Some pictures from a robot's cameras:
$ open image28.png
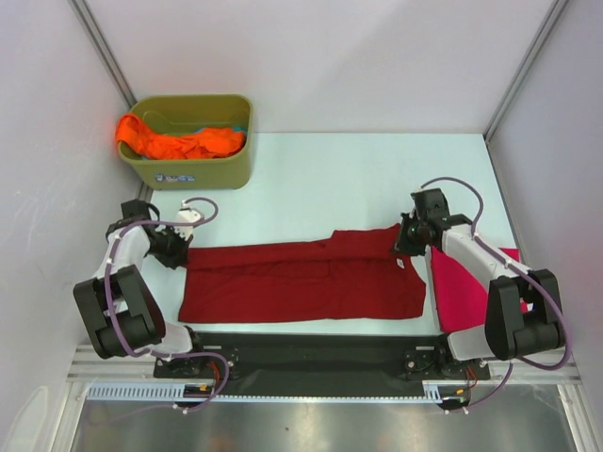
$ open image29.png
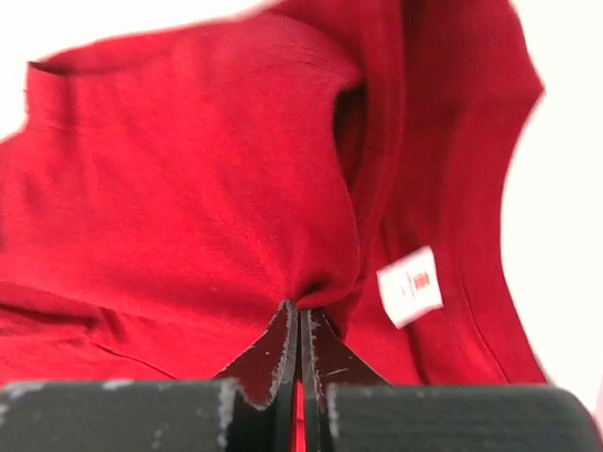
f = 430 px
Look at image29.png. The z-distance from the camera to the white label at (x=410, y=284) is 19 centimeters.
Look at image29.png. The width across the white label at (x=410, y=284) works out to 3 centimeters.
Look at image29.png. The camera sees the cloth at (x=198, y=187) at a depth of 19 centimeters.
